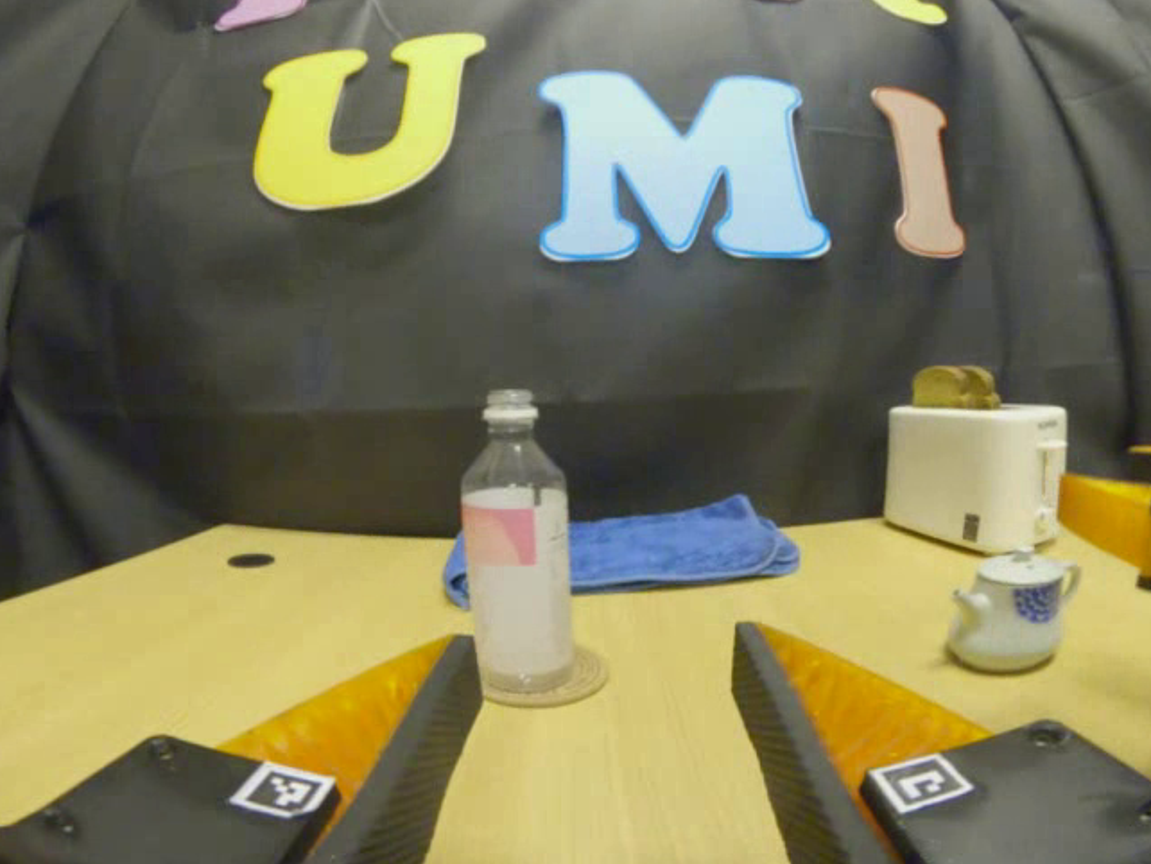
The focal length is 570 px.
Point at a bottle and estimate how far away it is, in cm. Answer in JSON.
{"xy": [513, 484], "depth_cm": 31.7}
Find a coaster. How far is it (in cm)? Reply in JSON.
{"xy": [585, 682], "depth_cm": 32.9}
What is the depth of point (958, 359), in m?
0.72
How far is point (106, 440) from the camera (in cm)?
64.7
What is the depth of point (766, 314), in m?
0.69
